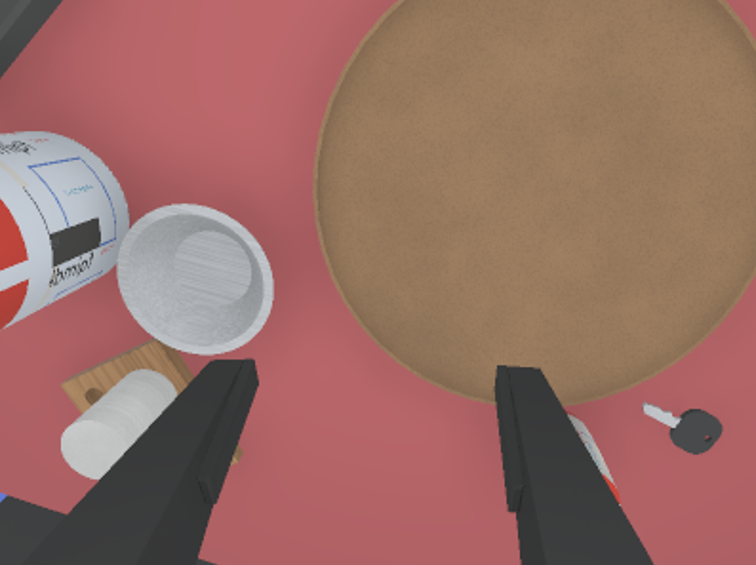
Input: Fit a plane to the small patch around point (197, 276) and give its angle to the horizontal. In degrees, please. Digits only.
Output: 0
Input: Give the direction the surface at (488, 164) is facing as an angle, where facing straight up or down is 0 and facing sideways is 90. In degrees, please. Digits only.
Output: 0
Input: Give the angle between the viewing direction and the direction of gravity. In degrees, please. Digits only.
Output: 18
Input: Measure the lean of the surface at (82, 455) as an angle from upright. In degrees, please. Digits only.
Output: 90
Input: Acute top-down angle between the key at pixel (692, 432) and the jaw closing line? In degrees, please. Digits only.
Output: 27
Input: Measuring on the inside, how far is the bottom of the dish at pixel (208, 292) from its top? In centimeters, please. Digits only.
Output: 2.3
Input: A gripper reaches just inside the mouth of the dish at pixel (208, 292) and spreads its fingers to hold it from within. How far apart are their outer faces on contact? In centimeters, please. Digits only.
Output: 6.4
